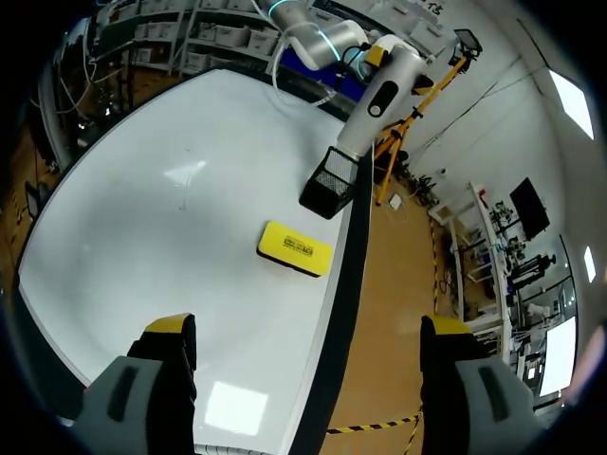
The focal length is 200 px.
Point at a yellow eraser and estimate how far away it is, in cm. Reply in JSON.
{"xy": [283, 245], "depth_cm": 28.6}
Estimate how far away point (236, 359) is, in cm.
20.7
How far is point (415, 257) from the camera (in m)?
1.737
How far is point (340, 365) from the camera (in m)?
0.263
